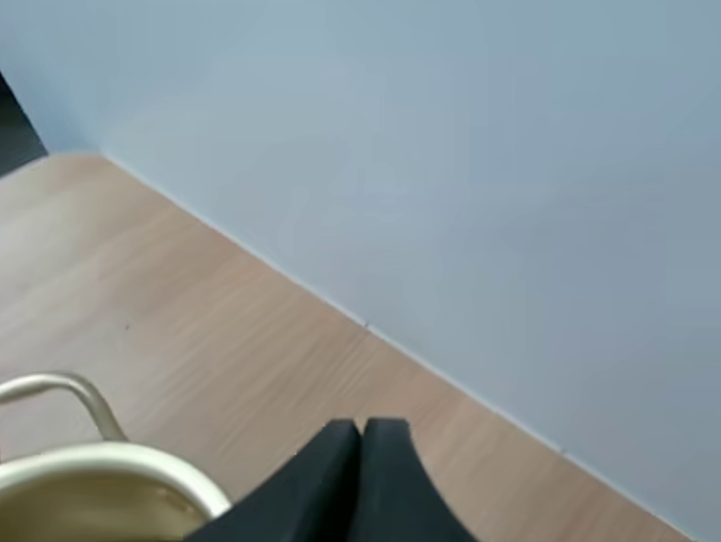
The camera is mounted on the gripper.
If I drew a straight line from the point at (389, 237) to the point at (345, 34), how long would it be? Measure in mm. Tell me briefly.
Straight line: 104 millimeters.
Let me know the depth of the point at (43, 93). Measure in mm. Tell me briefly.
Its depth is about 618 millimeters.
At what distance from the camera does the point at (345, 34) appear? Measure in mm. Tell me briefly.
270 millimeters or so.
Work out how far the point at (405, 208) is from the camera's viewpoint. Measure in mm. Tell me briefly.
Its depth is about 312 millimeters.
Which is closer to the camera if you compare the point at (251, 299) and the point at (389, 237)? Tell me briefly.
The point at (389, 237) is nearer the lens.
